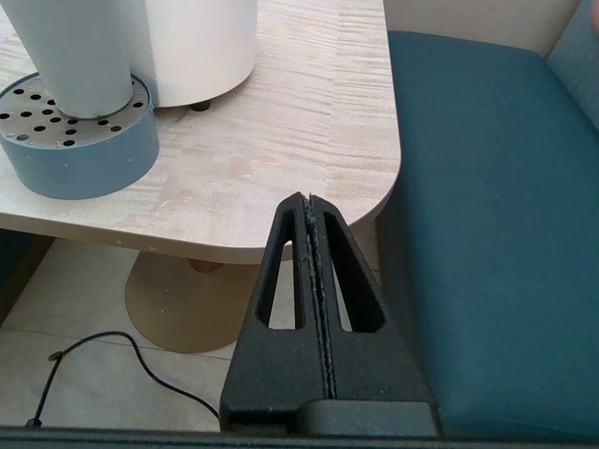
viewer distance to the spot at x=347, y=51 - 0.498 metres
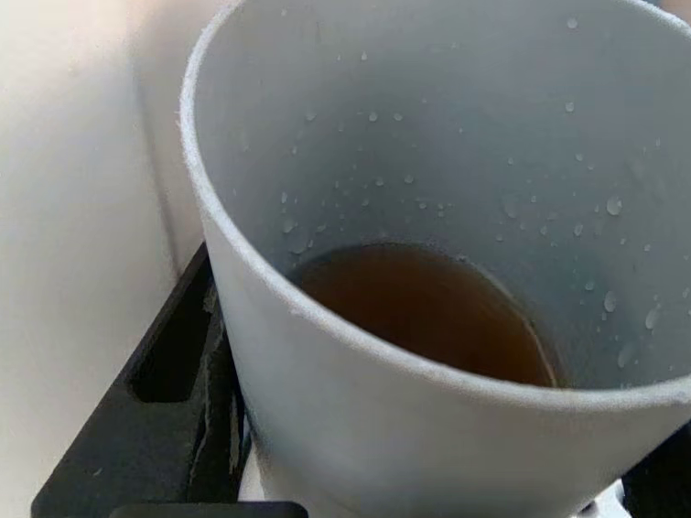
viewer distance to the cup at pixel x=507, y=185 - 0.105 metres
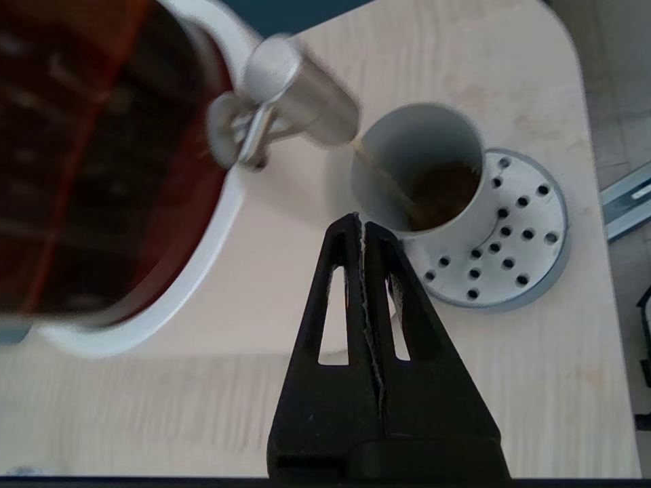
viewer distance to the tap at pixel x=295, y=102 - 0.169 metres
